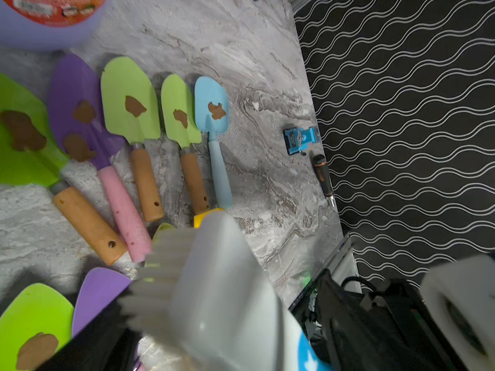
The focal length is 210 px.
If the light-blue hand trowel @ (212, 106) were perfectly sharp in this shot, would any blur on the purple trowel @ (82, 135) come from it being in front of the focus or behind the focus? Answer in JSON. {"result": "in front of the focus"}
Is the light-blue hand trowel @ (212, 106) the wrong answer to 'which is more to the right in this image, the light-blue hand trowel @ (212, 106) or the purple trowel @ (82, 135)?'
Answer in JSON. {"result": "no"}
Suppose the lens is sharp at the distance of the purple trowel @ (82, 135). Is the light-blue hand trowel @ (212, 106) blurry from being behind the focus or in front of the focus? Answer in JSON. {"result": "behind the focus"}
Starting your eye at the light-blue hand trowel @ (212, 106) in the image and moving it to the green-bladed hand trowel @ (129, 98), does your gaze move left or right? Answer in JSON. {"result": "left"}
